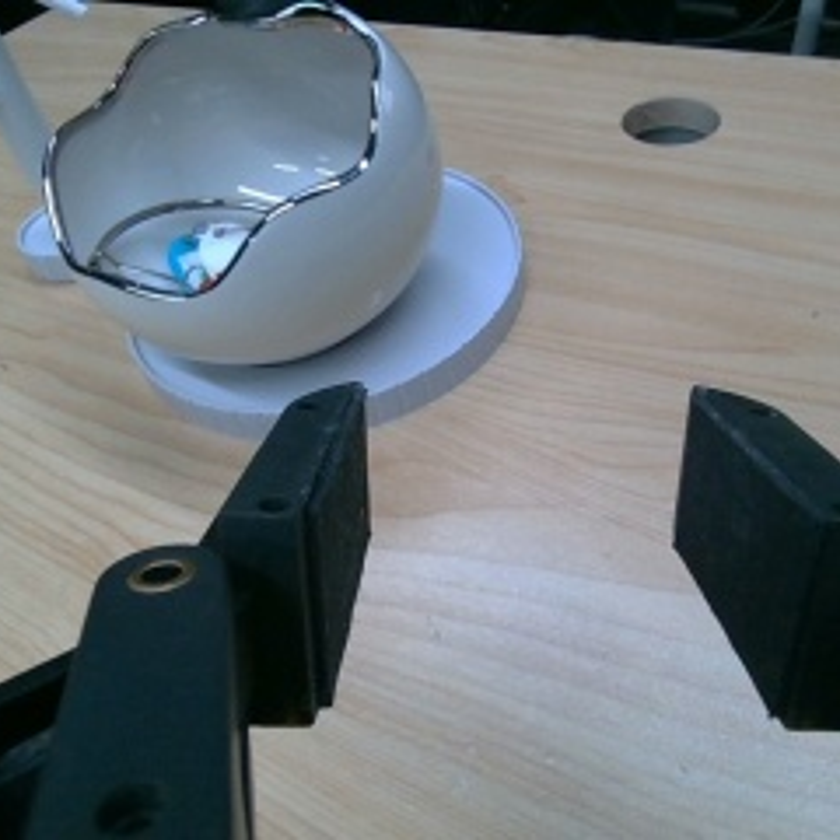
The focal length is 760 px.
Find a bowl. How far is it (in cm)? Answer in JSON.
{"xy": [239, 173], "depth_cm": 31.0}
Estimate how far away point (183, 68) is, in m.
0.28
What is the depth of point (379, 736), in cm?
20.4
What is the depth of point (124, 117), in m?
0.29
